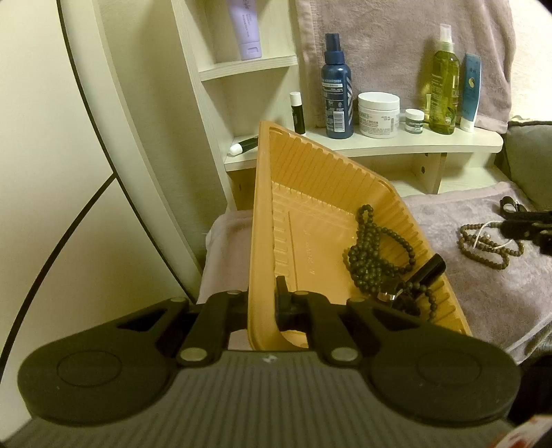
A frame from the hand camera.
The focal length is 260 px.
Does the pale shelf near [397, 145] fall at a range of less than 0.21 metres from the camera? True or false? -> False
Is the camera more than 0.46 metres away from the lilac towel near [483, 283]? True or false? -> False
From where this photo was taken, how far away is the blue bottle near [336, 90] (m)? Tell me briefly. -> 0.30 metres.
